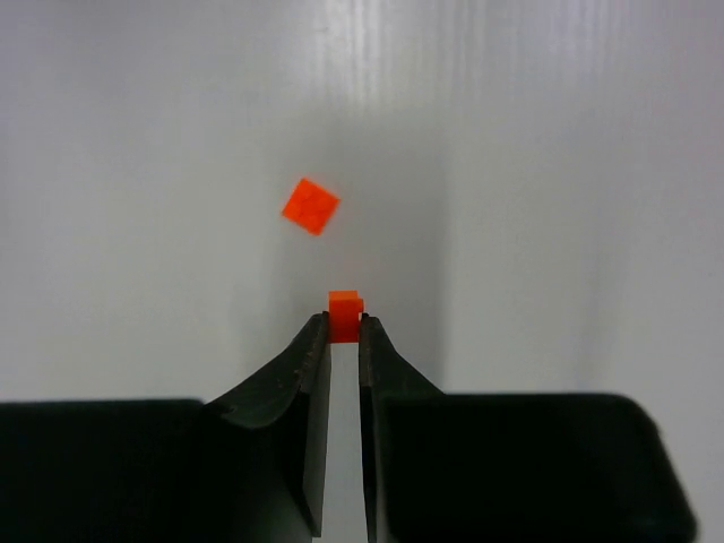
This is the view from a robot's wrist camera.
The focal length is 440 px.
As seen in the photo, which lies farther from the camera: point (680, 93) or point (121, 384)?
point (121, 384)
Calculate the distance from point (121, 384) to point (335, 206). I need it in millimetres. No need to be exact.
118
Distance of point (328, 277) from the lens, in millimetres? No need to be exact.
173
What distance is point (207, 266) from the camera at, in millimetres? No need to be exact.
171
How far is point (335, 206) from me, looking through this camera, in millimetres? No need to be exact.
164
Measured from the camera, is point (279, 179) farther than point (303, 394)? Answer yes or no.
Yes.
